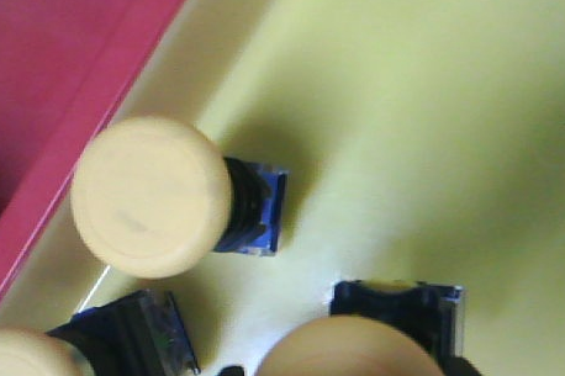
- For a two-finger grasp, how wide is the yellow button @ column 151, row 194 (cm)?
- 3.8 cm
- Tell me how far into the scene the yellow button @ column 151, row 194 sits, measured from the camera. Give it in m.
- 0.145 m
